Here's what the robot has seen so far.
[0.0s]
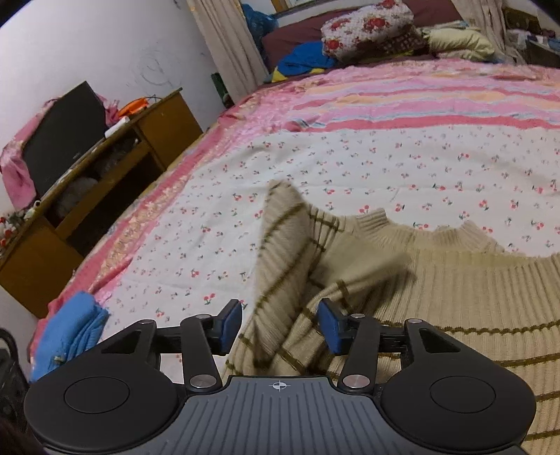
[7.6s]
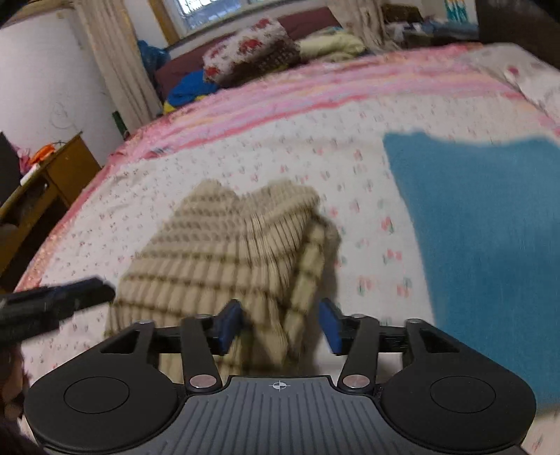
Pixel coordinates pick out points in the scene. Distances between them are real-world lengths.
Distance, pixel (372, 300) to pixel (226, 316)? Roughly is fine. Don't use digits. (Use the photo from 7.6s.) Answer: thirteen centimetres
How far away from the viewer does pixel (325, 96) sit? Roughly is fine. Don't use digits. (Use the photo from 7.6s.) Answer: fifty-six centimetres
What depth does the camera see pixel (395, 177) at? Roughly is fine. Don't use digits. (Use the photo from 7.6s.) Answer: twenty-seven centimetres
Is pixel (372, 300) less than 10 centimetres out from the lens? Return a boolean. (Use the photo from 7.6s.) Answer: false
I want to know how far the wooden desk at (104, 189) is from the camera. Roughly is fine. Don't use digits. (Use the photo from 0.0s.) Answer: ninety-eight centimetres
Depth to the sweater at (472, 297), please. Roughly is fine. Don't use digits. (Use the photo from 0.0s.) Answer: seventeen centimetres
